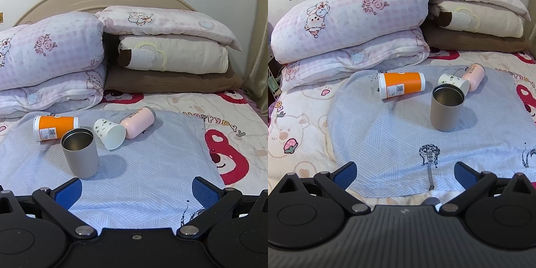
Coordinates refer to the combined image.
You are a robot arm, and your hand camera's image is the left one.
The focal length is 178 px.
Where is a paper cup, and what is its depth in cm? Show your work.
Position in the image: (110, 134)
Edge pixels: (101, 118), (120, 145)
Size in the image = √((120 - 101)² + (145 - 118)²) = 33 px
Actual size ≈ 8.8 cm
Distance from the camera = focal length × actual size / size in the image = 178 × 8.8 / 33 = 47.5 cm
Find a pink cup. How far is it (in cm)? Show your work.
Position in the image: (138, 122)
Edge pixels: (132, 113), (144, 130)
Size in the image = √((144 - 132)² + (130 - 113)²) = 21 px
Actual size ≈ 5.9 cm
Distance from the camera = focal length × actual size / size in the image = 178 × 5.9 / 21 = 50.0 cm
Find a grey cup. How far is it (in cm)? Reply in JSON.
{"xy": [80, 156], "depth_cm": 33.9}
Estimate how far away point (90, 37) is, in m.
0.48
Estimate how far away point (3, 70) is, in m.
0.46
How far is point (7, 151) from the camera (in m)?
0.45
